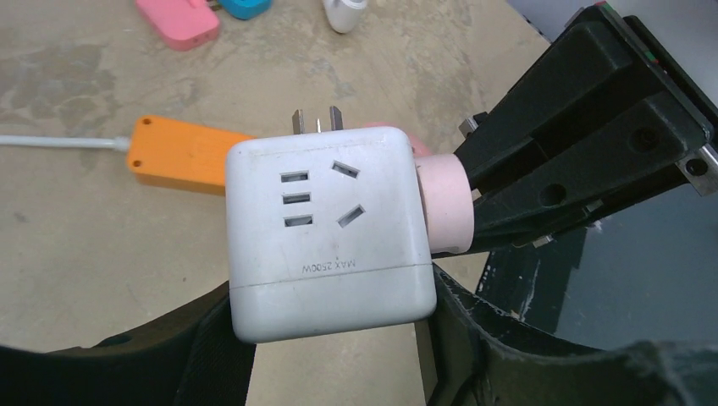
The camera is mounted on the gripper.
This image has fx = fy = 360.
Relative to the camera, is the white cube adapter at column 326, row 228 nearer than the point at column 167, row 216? yes
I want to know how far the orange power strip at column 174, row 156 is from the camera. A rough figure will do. 29 centimetres
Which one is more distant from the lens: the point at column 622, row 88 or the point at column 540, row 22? the point at column 540, row 22
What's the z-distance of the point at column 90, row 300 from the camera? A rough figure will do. 26 centimetres
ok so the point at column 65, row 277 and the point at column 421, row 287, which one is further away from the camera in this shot the point at column 65, row 277
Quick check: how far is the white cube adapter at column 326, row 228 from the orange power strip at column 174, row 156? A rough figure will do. 24 centimetres
